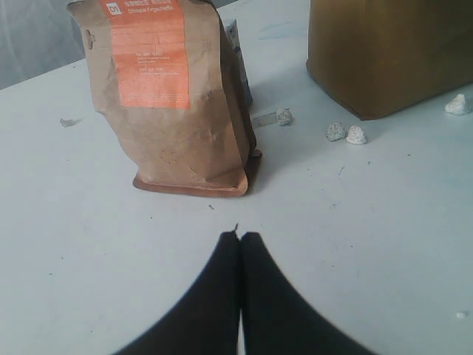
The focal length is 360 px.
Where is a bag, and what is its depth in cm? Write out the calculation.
Pixel: (166, 88)
Opposite edges: (102, 114), (238, 76)
Size in the image = sqrt((238 - 102)^2 + (114 - 76)^2) = 141 px
True size ≈ 10.5 cm
Depth = focal length * true size / size in the image = 360 * 10.5 / 141 = 26.8 cm
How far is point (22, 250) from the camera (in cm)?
32.5
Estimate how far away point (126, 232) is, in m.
0.32
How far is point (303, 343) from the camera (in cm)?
6.2
